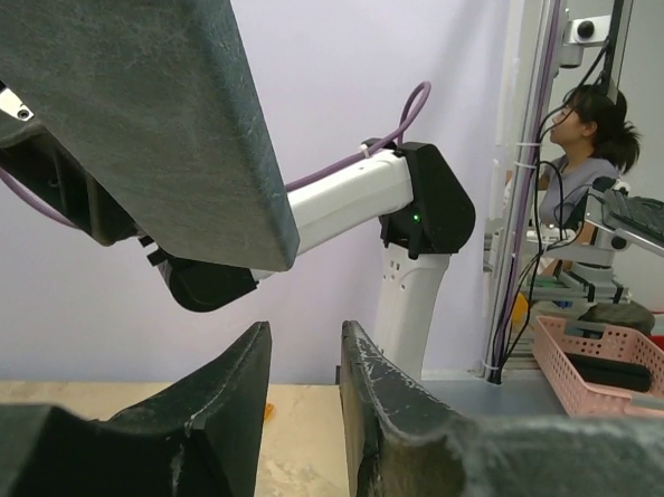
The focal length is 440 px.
**Question:** Which one is more in the foreground, the point at <620, 354> or the point at <548, 123>?
**Answer:** point at <548, 123>

**Question:** From the camera, how far is the point at <407, 88> in centimetres? Leave out the unit.
**Answer:** 77.2

**Question:** what depth is the point at <12, 316> at
Answer in centimetres. Leave out the unit.
**Answer:** 78.2

